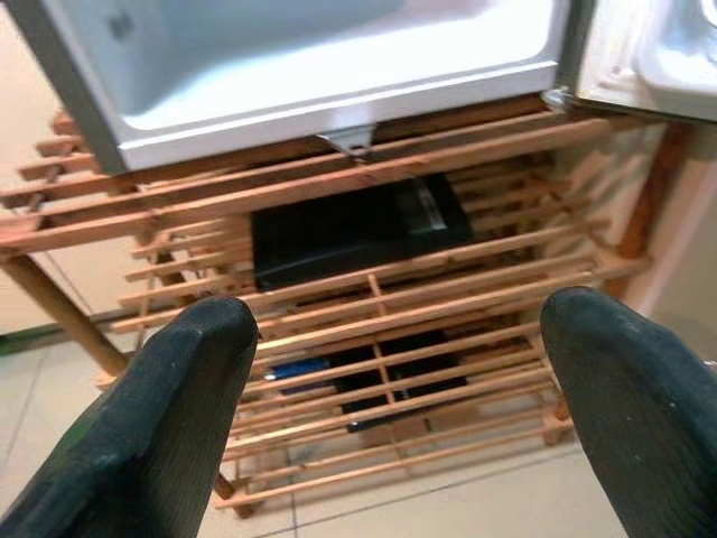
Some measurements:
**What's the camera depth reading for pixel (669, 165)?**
39.8 cm.

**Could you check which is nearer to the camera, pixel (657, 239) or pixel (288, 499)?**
Pixel (657, 239).

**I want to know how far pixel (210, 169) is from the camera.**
36.6 cm.

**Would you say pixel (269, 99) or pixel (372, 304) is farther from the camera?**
Pixel (372, 304).

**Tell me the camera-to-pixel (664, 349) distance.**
6.9 cm.

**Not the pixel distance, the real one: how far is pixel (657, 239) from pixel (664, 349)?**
46.4 cm.

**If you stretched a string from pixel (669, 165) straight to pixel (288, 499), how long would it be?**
74.7 cm.

